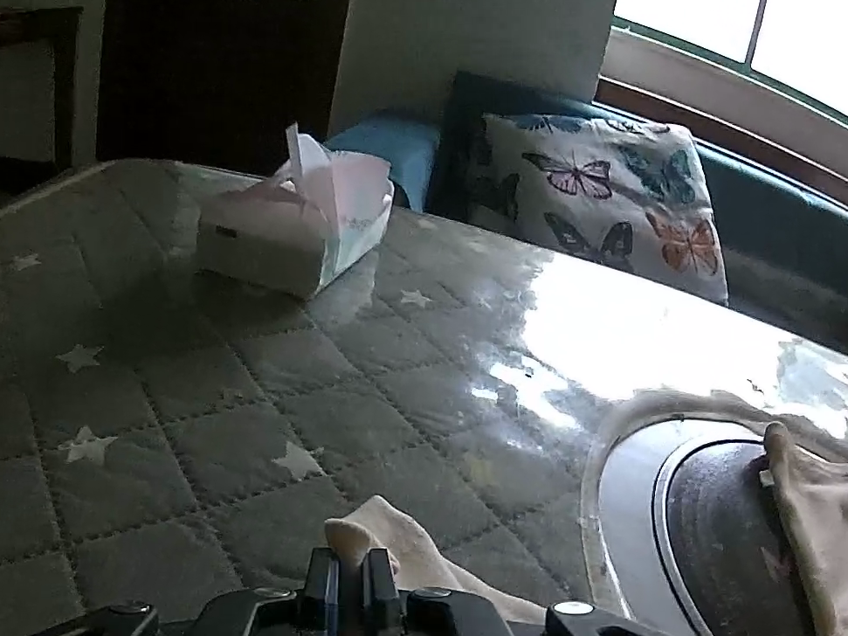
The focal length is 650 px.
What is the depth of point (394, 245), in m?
0.489
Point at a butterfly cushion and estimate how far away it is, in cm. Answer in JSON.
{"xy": [618, 196], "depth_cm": 140.3}
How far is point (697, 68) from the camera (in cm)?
199.7
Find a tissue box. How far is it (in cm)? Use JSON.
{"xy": [299, 227], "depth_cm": 36.6}
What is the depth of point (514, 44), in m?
1.652
